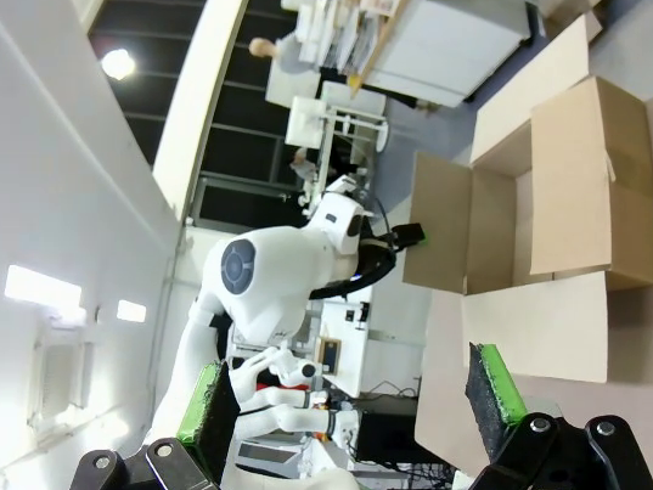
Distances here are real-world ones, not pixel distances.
point (130,304)–point (28,176) distance: 2.30 m
point (624,193)–point (630,298) distance: 0.14 m
point (331,375)–point (238,148) distance: 3.98 m
